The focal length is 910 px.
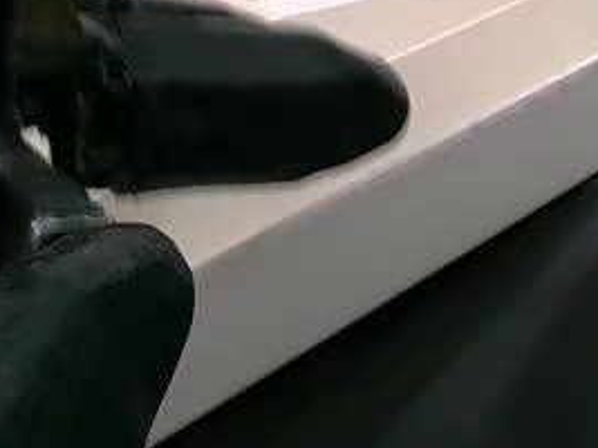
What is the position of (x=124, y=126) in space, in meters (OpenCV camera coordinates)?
(-0.023, -0.013, 0.124)

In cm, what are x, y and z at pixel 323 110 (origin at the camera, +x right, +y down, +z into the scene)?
(0.4, -1.9, 15.0)

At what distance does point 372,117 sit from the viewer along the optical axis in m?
0.158

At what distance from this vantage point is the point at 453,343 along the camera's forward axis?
8.32 inches

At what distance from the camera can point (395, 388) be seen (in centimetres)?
20.4

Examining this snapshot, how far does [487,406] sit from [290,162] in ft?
0.253

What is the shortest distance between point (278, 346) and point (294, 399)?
0.013m

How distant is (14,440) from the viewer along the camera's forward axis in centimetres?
6.5

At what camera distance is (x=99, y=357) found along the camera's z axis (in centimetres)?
7.6

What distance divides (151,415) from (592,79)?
0.595 feet

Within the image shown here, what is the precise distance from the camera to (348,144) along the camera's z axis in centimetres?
15.8

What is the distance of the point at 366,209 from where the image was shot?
8.24 inches

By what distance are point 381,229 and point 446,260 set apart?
2.6cm

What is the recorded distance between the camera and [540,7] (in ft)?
0.919

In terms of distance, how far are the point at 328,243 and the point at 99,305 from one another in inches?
5.20

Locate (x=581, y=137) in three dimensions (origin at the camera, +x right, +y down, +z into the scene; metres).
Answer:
(0.077, -0.023, 0.240)

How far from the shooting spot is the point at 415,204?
8.54 inches

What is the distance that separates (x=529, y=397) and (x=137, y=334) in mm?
128
